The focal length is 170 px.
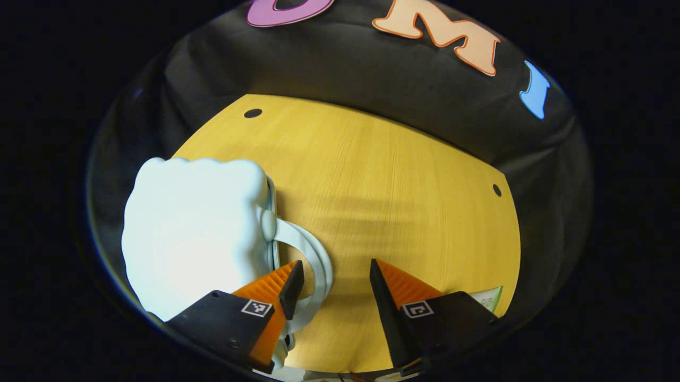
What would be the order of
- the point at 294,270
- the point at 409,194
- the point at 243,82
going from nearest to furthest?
the point at 294,270 < the point at 409,194 < the point at 243,82

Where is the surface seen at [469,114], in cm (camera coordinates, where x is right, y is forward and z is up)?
(37.0, 33.0, 25.6)

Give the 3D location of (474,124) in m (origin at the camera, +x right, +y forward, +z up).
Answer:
(0.403, 0.353, 0.235)

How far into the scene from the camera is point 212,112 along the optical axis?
0.517 meters

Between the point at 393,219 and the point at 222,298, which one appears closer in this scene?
the point at 222,298

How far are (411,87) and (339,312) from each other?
1.829 feet

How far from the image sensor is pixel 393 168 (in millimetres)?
357

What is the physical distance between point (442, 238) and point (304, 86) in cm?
57.1

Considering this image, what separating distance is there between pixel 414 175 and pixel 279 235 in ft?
1.028

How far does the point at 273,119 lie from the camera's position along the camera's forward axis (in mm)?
389

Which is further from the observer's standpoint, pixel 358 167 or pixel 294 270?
pixel 358 167

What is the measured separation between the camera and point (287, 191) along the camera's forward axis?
282 millimetres

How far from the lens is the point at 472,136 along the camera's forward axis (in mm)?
394

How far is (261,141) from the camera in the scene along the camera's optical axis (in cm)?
33.9

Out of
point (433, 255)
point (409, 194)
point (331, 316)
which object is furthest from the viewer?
point (409, 194)

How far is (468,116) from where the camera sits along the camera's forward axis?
1.107ft

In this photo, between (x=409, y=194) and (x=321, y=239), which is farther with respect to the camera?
(x=409, y=194)

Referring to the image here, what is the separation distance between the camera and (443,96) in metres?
0.317

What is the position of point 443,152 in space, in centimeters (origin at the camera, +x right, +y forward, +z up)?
(31.5, 43.5, 14.4)

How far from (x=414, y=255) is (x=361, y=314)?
14.6cm

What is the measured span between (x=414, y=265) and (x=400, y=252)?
0.039m

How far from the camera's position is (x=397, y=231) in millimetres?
280

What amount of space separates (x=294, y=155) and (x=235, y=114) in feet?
0.945
